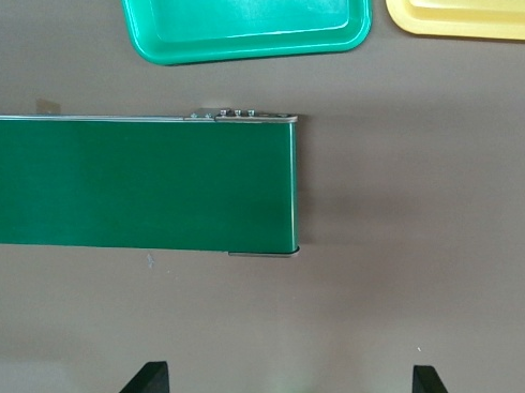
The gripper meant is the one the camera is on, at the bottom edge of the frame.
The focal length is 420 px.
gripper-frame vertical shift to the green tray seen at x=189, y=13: 25 cm up
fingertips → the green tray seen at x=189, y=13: 42 cm
